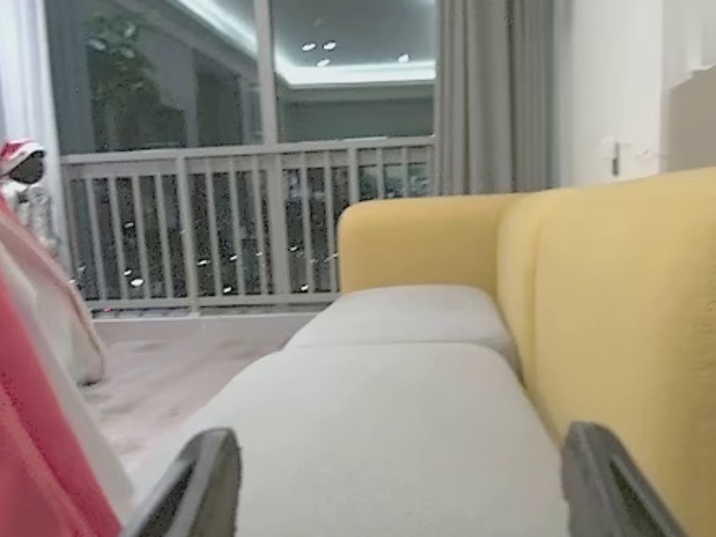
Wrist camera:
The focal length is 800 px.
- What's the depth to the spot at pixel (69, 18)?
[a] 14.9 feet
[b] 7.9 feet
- a
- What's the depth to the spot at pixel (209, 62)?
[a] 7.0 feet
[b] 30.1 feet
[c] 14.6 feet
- c
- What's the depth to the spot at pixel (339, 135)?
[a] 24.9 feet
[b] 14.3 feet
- b
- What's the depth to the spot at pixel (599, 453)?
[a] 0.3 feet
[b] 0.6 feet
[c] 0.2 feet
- a
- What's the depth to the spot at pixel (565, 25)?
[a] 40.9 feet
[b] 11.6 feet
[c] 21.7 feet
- b
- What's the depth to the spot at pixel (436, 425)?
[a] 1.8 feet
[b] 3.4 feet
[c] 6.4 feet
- b
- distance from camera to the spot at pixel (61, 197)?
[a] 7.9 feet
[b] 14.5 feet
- b
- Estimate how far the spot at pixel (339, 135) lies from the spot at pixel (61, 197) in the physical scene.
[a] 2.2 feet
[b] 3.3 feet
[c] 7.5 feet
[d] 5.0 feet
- d
